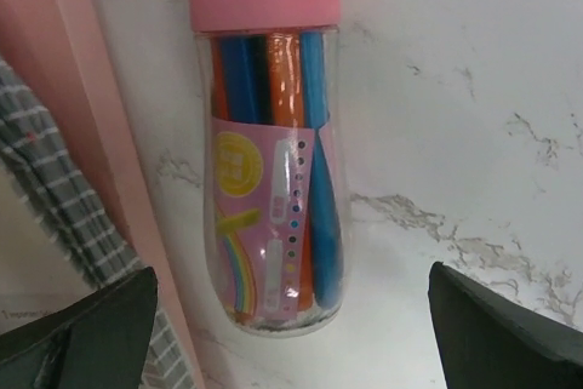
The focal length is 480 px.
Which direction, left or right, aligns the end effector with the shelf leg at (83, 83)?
That's left.

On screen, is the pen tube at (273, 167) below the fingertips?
No.

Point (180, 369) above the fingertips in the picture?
No.

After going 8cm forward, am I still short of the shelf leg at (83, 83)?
No

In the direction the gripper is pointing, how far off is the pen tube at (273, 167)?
Around 16mm forward.

